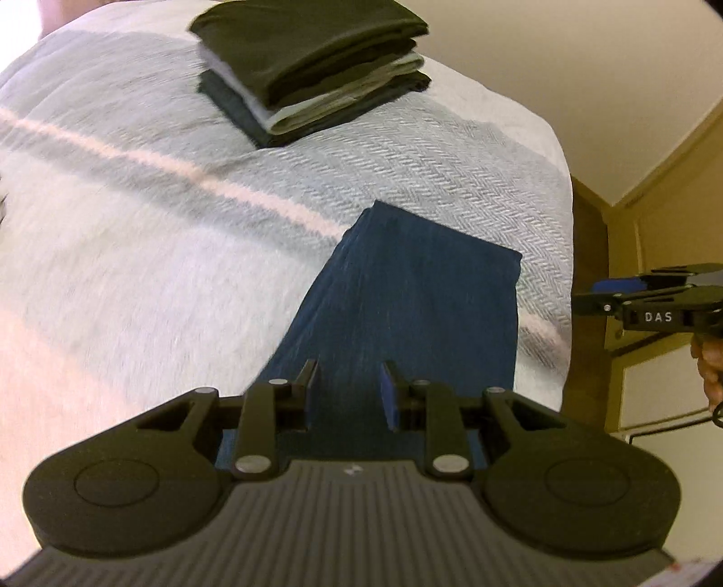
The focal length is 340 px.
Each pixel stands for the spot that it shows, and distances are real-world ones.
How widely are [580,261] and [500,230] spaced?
1.241 m

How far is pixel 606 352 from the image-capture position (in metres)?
1.164

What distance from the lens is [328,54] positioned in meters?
0.343

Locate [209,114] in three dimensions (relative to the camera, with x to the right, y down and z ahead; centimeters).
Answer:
(-21.9, -27.0, 39.5)

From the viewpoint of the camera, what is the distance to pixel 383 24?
1.161ft

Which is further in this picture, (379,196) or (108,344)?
(379,196)

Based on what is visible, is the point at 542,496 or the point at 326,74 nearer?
the point at 542,496

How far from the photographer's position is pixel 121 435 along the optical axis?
2.38 inches

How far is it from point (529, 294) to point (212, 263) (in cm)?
37.0

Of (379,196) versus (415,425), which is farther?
(379,196)

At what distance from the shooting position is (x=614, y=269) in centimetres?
128.8

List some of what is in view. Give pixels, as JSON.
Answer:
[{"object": "dark blue pants", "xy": [407, 294]}]

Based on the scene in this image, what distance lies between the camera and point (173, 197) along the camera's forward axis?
33.9 centimetres

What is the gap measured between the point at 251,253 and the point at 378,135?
0.251 metres

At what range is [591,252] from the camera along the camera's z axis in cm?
135.4

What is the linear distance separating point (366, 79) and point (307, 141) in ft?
0.438

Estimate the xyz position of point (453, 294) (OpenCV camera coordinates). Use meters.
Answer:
(0.095, -0.006, 0.340)

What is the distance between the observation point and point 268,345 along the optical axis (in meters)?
0.302
